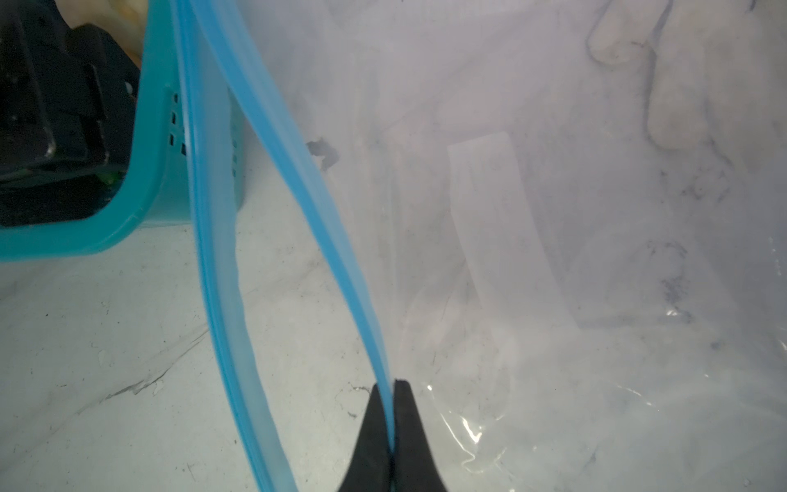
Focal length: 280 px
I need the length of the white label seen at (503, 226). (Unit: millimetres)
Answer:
Approx. 121 millimeters.
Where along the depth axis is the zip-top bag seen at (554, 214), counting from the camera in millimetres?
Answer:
Approx. 187 millimeters.
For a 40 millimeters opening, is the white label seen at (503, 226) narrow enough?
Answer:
No.
